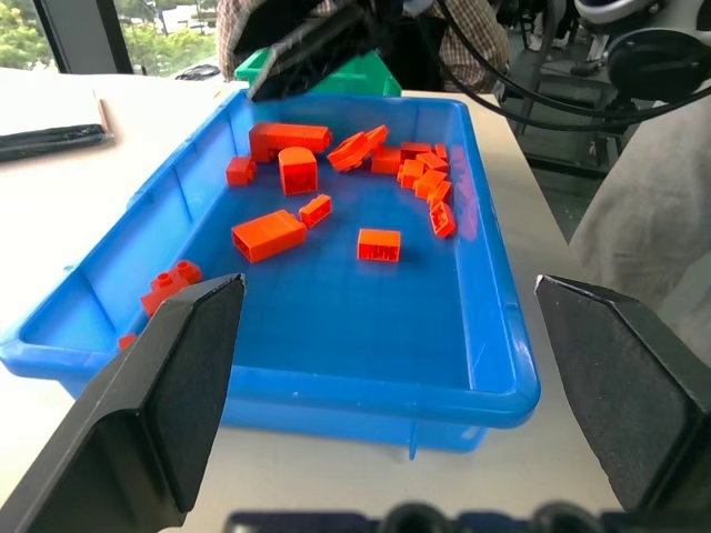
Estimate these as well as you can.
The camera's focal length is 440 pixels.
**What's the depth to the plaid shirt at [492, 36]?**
Its depth is about 89.9 cm.

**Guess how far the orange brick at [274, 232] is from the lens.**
Approximately 31.9 cm.

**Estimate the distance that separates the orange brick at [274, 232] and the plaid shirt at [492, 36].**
Just about 81.1 cm.

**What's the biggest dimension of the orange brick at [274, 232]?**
That's around 4.9 cm.

